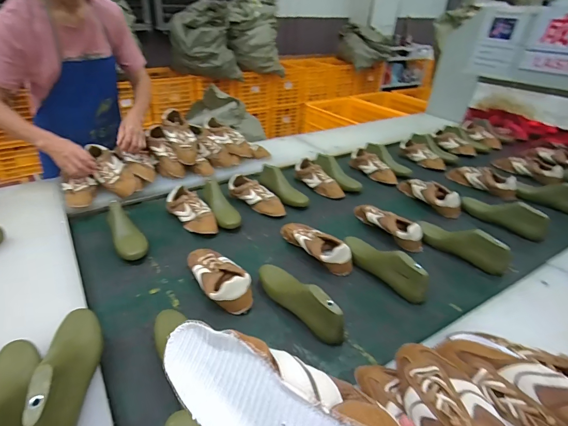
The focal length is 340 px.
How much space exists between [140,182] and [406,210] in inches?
35.14

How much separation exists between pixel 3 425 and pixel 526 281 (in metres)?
1.03

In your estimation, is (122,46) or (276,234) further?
(122,46)

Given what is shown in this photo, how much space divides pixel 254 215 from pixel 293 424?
821 mm

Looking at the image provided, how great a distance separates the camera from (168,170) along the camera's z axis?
3.800ft

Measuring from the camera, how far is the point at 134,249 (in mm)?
861

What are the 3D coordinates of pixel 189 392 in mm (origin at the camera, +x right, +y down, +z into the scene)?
(-89, 167, 314)

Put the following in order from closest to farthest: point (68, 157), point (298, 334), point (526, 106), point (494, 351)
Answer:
point (494, 351) < point (298, 334) < point (68, 157) < point (526, 106)

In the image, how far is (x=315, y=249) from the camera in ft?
2.91

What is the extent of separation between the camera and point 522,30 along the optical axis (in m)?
1.63

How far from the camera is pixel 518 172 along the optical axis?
60.72 inches

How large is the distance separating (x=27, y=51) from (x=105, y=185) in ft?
1.44

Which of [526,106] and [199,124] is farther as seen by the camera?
[526,106]

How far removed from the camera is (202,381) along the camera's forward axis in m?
0.32

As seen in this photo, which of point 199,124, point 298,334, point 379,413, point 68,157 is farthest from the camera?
point 199,124

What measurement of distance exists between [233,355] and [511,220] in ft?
3.56

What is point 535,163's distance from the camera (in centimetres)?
150.0

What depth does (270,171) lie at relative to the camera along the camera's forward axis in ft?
4.03

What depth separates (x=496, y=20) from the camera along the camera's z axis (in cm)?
175.7

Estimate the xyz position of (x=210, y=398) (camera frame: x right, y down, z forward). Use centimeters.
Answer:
(-6.8, 17.0, 31.1)

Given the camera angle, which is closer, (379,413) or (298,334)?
(379,413)

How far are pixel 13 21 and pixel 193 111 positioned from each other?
97.8 cm

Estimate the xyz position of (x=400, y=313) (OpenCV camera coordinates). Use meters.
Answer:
(0.262, 0.229, 0.810)
